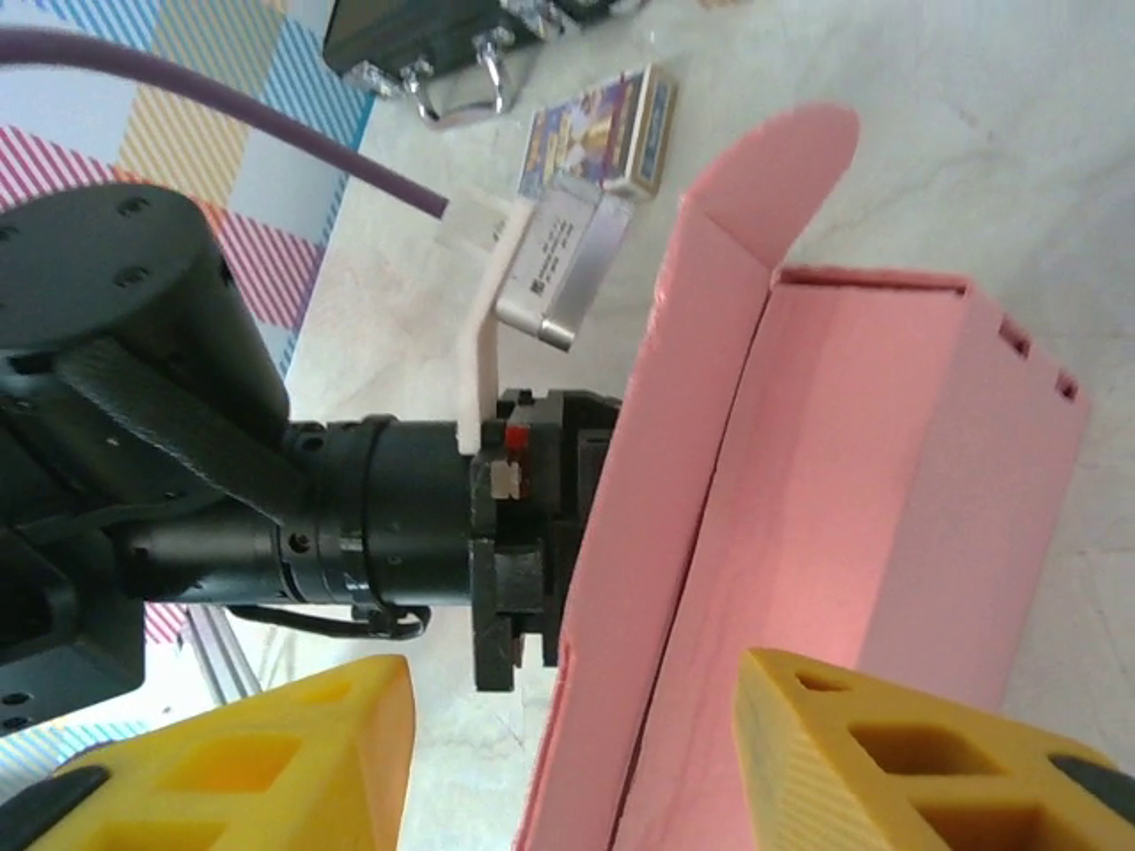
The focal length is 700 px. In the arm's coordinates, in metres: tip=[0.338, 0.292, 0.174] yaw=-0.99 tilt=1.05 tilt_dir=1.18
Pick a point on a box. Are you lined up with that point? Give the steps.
Box: at (605, 137)
Spot straight below the gripper: (959, 675)
Gap right in the image ≈ -0.105 m
Gap up in the image ≈ 0.247 m
Image right, in the arm's axes = (cos(yaw), sin(yaw)) = (cos(-0.99), sin(-0.99)) = (0.549, -0.836)
Image up, in the arm's axes = (-sin(yaw), cos(yaw)) = (0.836, 0.549)
Move = gap right × image right + gap up × image up = -0.105 × (0.549, -0.836) + 0.247 × (0.836, 0.549) = (0.149, 0.223) m
Target = tip + move = (0.338, 0.292) + (0.149, 0.223) = (0.487, 0.515) m
Distance to move = √(0.149² + 0.223²) = 0.268 m
Lined up (within 0.02 m)? 0.268 ≥ 0.02, so no
